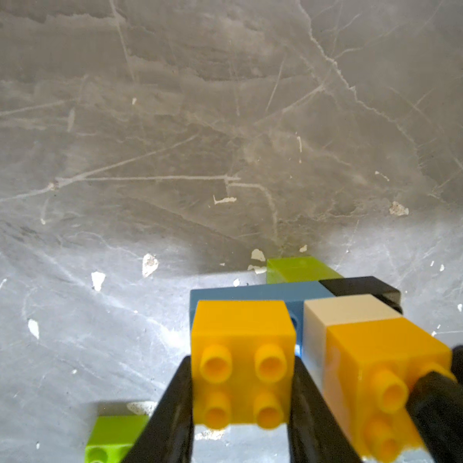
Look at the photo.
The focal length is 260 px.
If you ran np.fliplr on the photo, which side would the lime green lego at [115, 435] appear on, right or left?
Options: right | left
right
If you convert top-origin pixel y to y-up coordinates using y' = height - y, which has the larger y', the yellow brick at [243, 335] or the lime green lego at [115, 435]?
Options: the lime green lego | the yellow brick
the yellow brick
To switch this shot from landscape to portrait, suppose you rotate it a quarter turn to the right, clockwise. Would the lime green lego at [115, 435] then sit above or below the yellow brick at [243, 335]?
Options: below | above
above
